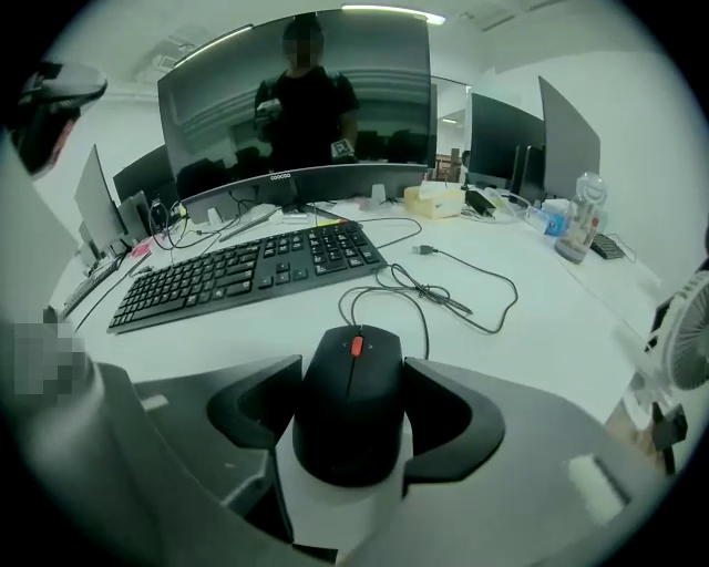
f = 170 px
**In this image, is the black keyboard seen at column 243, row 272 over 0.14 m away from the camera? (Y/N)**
Y

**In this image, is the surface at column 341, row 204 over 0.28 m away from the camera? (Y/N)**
Y

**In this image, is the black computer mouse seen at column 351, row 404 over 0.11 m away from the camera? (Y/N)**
N

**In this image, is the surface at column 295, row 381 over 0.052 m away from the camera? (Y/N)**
Y

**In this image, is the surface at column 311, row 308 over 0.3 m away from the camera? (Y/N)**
N

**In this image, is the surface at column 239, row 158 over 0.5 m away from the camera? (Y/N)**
N

